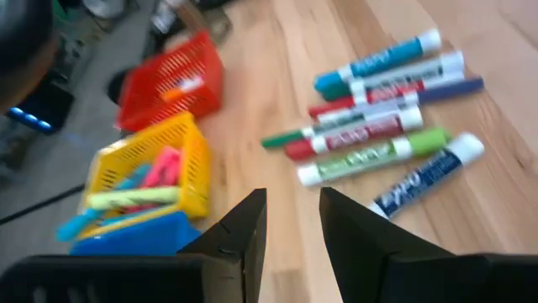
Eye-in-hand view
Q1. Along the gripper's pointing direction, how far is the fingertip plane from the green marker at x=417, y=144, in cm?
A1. The gripper's remaining advance to be level with the green marker at x=417, y=144 is 10.2 cm.

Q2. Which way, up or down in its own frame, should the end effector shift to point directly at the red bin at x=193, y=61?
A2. In the gripper's own frame, the vertical direction toward the red bin at x=193, y=61 is up.

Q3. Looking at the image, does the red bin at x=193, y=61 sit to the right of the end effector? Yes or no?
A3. no

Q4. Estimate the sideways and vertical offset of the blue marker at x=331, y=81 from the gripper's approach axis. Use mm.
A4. The in-plane displacement from the gripper axis to the blue marker at x=331, y=81 amounts to 51 mm right and 30 mm up.

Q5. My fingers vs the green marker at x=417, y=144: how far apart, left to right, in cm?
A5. The arm's lateral step to align the jaws with the green marker at x=417, y=144 is 10.2 cm right.

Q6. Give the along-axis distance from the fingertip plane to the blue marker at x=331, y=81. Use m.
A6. Depth-wise, along the approach, the blue marker at x=331, y=81 lies in front of the fingers by 0.190 m.

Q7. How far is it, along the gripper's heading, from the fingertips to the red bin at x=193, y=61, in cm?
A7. The forward offset of the red bin at x=193, y=61 from the gripper's fingertips along the gripper's pointing direction is 32.8 cm.

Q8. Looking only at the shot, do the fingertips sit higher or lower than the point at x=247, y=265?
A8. In the shot, the fingertips appear higher than the point at x=247, y=265.

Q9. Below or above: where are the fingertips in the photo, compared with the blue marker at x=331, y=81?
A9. In the photo, the fingertips are below the blue marker at x=331, y=81.

